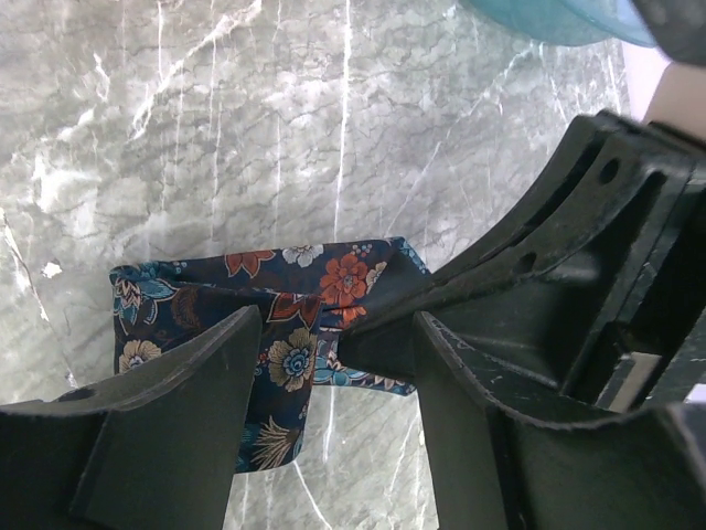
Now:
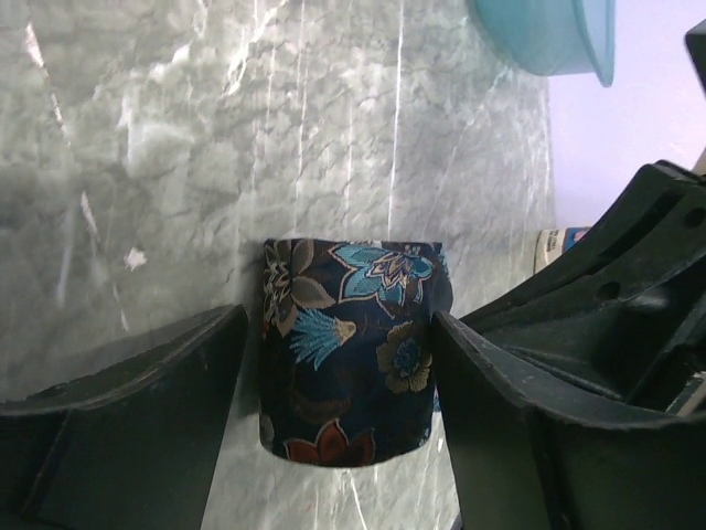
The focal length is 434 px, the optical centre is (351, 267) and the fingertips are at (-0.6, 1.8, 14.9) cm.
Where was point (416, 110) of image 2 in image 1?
[374, 115]
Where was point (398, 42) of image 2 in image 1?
[344, 54]
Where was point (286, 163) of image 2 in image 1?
[199, 186]
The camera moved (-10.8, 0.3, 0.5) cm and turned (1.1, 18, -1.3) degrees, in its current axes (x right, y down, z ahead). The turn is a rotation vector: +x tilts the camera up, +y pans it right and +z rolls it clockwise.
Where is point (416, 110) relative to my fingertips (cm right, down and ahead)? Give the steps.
In image 1: (374, 115)
Lens distortion: small
With the camera's turn undone = (374, 115) rotated by (-1.1, -18, 1.3) degrees = (239, 119)
Disparity in x = 239 - 416 = -177 px
Pixels from centre = 239 - 351 = -112 px
Depth = (focal length * move right - pixels from centre * move ahead) / disparity = (434 * (-10.8) - (-112) * 0.5) / (-177) = (-4687.2 - (-56)) / (-177) = -4631.2 / (-177) = 26.2 cm
Right of the camera = (x - centre x) * depth / focal length = (416 - 351) * 26.2 / 434 = 3.9 cm
Down from the camera = (y - centre y) * depth / focal length = (110 - 267) * 26.2 / 434 = -9.5 cm
From the fingertips = (right, down, depth) - fingertips = (3.9, -9.5, 26.2) - (-0.6, 1.8, 14.9) = (4.5, -11.3, 11.3) cm
Between the fingers? no
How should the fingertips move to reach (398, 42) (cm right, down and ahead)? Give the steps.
In image 1: (344, 54)
Lens distortion: small
With the camera's turn undone = (344, 54) rotated by (-1.1, -18, 1.3) degrees = (208, 51)
Disparity in x = 208 - 398 = -190 px
Pixels from centre = 208 - 351 = -143 px
Depth = (focal length * move right - pixels from centre * move ahead) / disparity = (434 * (-10.8) - (-143) * 0.5) / (-190) = (-4687.2 - (-71.5)) / (-190) = -4615.7 / (-190) = 24.3 cm
Right of the camera = (x - centre x) * depth / focal length = (398 - 351) * 24.3 / 434 = 2.6 cm
Down from the camera = (y - centre y) * depth / focal length = (42 - 267) * 24.3 / 434 = -12.6 cm
From the fingertips = (right, down, depth) - fingertips = (2.6, -12.6, 24.3) - (-0.6, 1.8, 14.9) = (3.2, -14.4, 9.4) cm
Between the fingers? no
